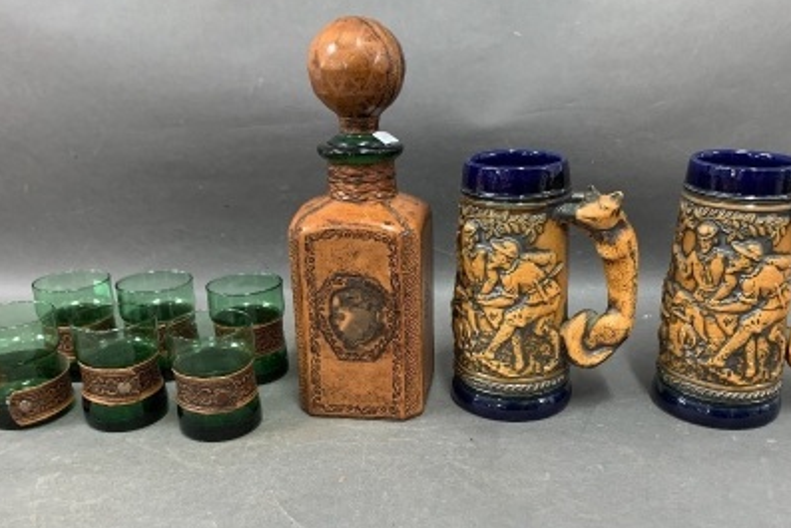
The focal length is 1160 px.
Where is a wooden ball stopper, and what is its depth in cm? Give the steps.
Position in the image: (355, 70)
Endpoints: (349, 16), (363, 132)
Size in the image = sqrt((363 - 349)^2 + (132 - 16)^2) = 117 px
True size ≈ 7.5 cm
Depth = focal length * true size / size in the image = 1160 * 7.5 / 117 = 74.4 cm
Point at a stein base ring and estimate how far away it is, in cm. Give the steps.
Position in the image: (714, 409)
Endpoints: (654, 399), (776, 417)
Size in the image = sqrt((776 - 654)^2 + (417 - 399)^2) = 123 px
True size ≈ 8.4 cm
Depth = focal length * true size / size in the image = 1160 * 8.4 / 123 = 79.2 cm
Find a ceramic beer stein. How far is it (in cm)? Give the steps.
Position in the image: (752, 287)
Endpoints: (712, 425), (790, 156)
Size in the image = sqrt((790 - 712)^2 + (425 - 156)^2) = 280 px
True size ≈ 18.4 cm
Depth = focal length * true size / size in the image = 1160 * 18.4 / 280 = 76.2 cm
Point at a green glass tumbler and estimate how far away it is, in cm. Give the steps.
Position in the image: (216, 377)
Endpoints: (206, 311), (218, 439)
Size in the image = sqrt((218 - 206)^2 + (439 - 311)^2) = 129 px
True size ≈ 8.7 cm
Depth = focal length * true size / size in the image = 1160 * 8.7 / 129 = 78.2 cm
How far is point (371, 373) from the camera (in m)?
0.799
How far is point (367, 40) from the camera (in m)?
0.741
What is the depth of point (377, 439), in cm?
79.1
